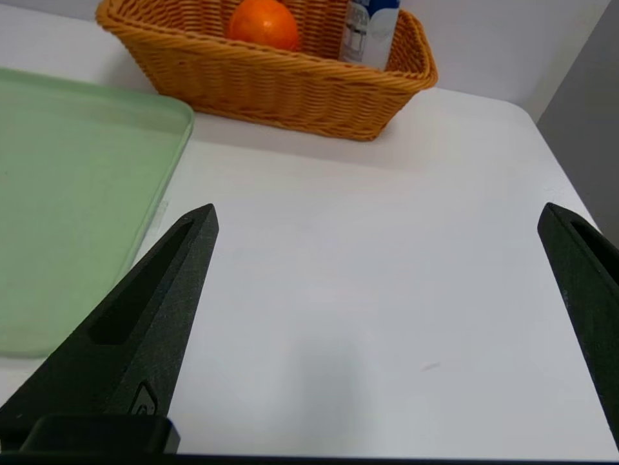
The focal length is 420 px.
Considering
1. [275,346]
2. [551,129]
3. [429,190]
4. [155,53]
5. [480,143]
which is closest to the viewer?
[275,346]

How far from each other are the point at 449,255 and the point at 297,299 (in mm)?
134

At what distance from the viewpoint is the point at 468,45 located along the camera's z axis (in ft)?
1.69

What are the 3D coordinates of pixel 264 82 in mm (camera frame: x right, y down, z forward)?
(-39, -132, 374)

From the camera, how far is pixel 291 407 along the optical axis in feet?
0.77

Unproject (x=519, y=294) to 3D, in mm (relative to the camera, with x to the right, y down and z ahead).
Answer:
(165, 49, 316)

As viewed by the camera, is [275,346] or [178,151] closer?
[275,346]

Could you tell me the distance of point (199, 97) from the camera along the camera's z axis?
1.327 feet

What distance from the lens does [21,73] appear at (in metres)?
0.40

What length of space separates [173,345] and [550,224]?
10.0 centimetres

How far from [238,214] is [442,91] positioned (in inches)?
14.33

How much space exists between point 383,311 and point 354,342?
0.03m

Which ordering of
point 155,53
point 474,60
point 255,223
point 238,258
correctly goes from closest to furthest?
point 238,258 < point 255,223 < point 155,53 < point 474,60

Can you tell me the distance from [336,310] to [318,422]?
7.5 cm

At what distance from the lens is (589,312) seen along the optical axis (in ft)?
0.29

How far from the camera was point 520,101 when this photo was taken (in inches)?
22.20

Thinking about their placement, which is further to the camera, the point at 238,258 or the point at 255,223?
the point at 255,223

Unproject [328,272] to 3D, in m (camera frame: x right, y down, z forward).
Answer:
(0.014, 0.029, 0.305)

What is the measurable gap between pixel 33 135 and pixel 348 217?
0.877 feet

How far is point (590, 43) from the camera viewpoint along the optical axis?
22.86 inches

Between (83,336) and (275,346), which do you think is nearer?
(83,336)

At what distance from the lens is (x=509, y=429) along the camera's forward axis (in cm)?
24.0

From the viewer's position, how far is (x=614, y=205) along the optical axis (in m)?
0.71
